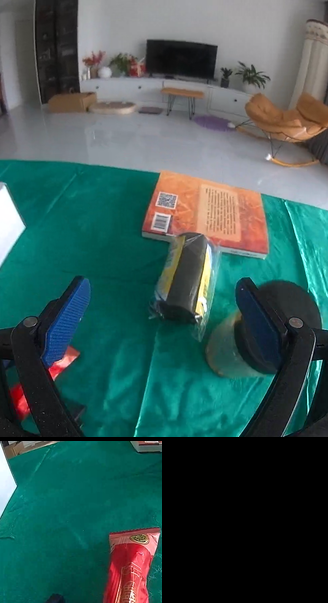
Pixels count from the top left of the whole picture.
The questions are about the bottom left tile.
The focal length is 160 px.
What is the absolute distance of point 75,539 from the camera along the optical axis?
0.509ft

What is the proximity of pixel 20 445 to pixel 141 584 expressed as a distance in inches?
115.56

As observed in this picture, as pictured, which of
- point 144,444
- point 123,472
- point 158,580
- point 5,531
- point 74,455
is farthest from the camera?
point 74,455

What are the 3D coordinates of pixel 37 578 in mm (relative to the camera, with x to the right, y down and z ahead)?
(-40, 46, 136)

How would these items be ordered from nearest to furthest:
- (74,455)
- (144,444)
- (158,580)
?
1. (158,580)
2. (144,444)
3. (74,455)

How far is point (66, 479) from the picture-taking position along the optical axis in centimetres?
24.3

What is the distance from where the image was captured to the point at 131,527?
14.8 cm

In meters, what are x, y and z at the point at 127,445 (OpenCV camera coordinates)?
(0.082, -0.159, 0.304)

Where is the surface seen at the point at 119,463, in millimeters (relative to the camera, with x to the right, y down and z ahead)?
(56, -94, 248)

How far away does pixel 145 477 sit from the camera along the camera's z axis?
0.21 metres

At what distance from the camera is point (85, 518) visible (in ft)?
0.56

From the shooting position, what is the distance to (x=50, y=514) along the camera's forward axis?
0.19 m

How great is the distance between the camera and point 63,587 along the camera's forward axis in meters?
0.12

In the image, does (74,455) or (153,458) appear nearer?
(153,458)

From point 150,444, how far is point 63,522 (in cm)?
20.9

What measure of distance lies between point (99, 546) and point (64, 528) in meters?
0.05

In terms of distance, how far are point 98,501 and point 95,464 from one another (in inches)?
4.04

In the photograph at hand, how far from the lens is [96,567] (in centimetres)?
12.9

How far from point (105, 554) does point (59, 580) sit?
44mm

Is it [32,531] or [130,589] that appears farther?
[32,531]

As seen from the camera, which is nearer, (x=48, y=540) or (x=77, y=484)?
(x=48, y=540)

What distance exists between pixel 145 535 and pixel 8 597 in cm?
13.0

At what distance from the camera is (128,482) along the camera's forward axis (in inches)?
8.01
